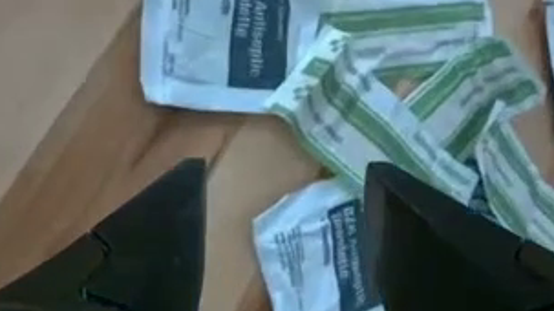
The scene depth at the spot at pixel (419, 193) is 3.6 inches.
The spot at pixel (426, 107) appears at a camera distance of 8.1 inches.
In this photo, of the spot at pixel (447, 132) and the spot at pixel (264, 77), the one closer to the camera is the spot at pixel (264, 77).
Of the two, the spot at pixel (489, 258) and the spot at pixel (511, 163), the farther is the spot at pixel (511, 163).
The camera sees the spot at pixel (287, 19) at a depth of 6.9 inches.
The segment joining the spot at pixel (426, 107) and the spot at pixel (511, 163) has a length of 1.9 inches.
